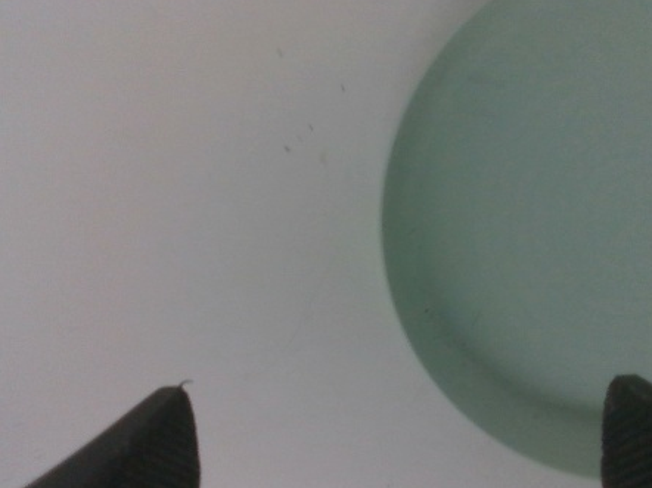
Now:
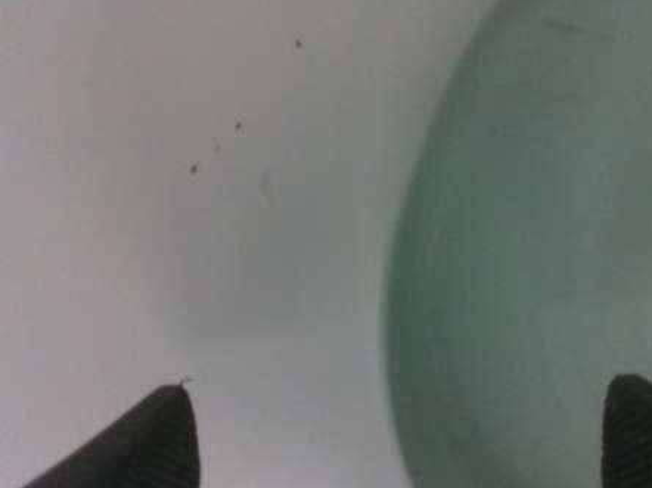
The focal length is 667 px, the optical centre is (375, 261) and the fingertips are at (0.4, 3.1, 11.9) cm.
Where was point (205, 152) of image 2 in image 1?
[293, 140]
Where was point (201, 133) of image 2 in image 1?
[292, 130]
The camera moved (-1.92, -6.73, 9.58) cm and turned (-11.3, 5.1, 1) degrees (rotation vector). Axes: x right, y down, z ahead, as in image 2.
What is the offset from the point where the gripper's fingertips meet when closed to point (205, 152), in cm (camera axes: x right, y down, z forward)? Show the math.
Same point in image 1: (293, 140)
Lens distortion: small
With the camera's turn undone = (293, 140) rotated by (11.3, -5.1, -1) degrees = (222, -4)
Parallax in y = -4 - 152 = -156 px
Pixels from centre = -4 - 261 = -265 px
Depth = (focal length × move down - pixels from centre × move ahead) / parallax = (667 × (-6.73) - (-265) × 9.58) / (-156) = (-4488.91 - (-2538.7)) / (-156) = -1950.21 / (-156) = 12.5 cm
Right of the camera = (x - centre x) × depth / focal length = (205 - 375) × 12.5 / 667 = -3.2 cm
Down from the camera = (y - centre y) × depth / focal length = (152 - 261) × 12.5 / 667 = -2.0 cm
Offset = (right, down, depth) - fingertips = (-3.2, -2.0, 12.5) - (0.4, 3.1, 11.9) = (-3.6, -5.1, 0.6) cm
Between the fingers? no
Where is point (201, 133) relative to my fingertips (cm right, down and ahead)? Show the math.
Same point in image 1: (292, 130)
Lens distortion: small
With the camera's turn undone = (292, 130) rotated by (11.3, -5.1, -1) degrees = (220, -15)
Parallax in y = -15 - 133 = -148 px
Pixels from centre = -15 - 261 = -276 px
Depth = (focal length × move down - pixels from centre × move ahead) / parallax = (667 × (-6.73) - (-276) × 9.58) / (-148) = (-4488.91 - (-2644.08)) / (-148) = -1844.83 / (-148) = 12.5 cm
Right of the camera = (x - centre x) × depth / focal length = (201 - 375) × 12.5 / 667 = -3.3 cm
Down from the camera = (y - centre y) × depth / focal length = (133 - 261) × 12.5 / 667 = -2.4 cm
Offset = (right, down, depth) - fingertips = (-3.3, -2.4, 12.5) - (0.4, 3.1, 11.9) = (-3.7, -5.5, 0.6) cm
Between the fingers? no
